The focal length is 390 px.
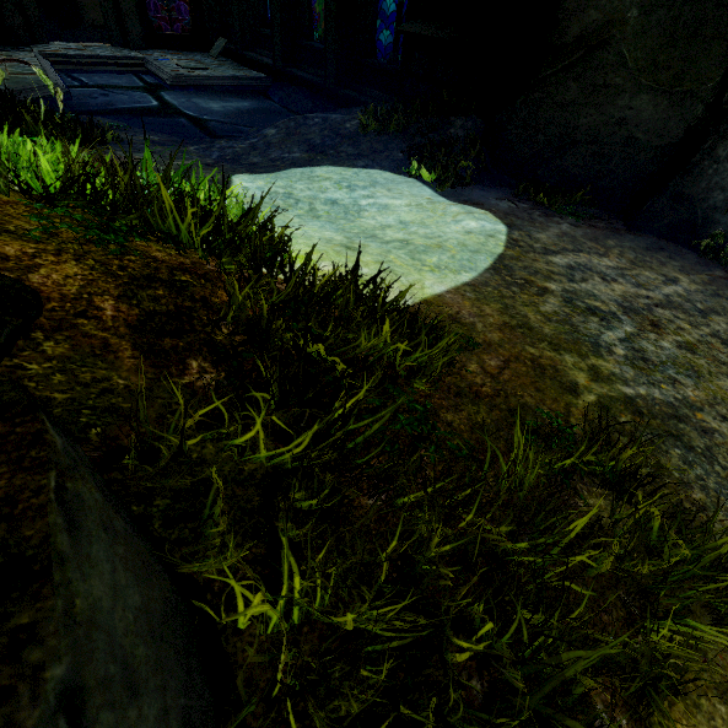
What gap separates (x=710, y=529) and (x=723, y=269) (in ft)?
16.7

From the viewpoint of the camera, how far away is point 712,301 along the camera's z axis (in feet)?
14.4

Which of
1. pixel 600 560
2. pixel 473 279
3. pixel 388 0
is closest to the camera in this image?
pixel 600 560

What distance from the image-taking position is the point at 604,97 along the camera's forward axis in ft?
16.7

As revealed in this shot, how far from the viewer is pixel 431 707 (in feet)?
3.43

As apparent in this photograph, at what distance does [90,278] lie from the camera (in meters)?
1.61

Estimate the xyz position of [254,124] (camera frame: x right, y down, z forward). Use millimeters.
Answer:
(-2699, -5959, 9832)

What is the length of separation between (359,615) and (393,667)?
0.17 meters

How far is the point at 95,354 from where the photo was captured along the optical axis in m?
1.37

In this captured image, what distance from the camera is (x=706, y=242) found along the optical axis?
5063 mm

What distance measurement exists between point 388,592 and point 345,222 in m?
4.60

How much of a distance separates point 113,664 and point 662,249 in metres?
6.86

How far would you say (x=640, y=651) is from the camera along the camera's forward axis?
123 cm

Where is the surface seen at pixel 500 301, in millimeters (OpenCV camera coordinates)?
(1188, -546, 3385)

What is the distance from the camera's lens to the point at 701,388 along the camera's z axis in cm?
296

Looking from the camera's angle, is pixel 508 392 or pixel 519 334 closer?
pixel 508 392

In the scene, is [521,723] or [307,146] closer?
[521,723]

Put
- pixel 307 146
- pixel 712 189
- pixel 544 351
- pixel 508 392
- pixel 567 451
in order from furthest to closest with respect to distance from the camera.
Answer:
pixel 307 146, pixel 712 189, pixel 544 351, pixel 508 392, pixel 567 451

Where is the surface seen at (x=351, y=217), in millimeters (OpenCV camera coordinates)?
(-156, -1970, 5291)

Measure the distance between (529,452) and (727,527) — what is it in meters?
0.84

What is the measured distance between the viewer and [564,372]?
2693 millimetres

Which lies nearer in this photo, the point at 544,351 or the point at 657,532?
the point at 657,532

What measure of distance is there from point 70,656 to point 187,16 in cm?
3110
